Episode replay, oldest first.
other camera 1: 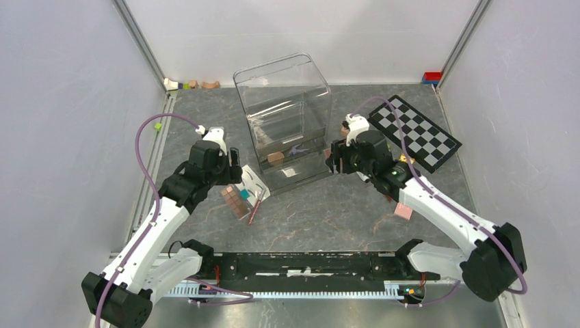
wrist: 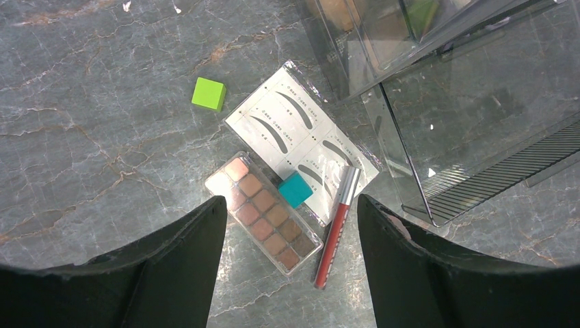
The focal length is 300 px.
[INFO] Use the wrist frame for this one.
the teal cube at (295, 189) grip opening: 2.5 cm.
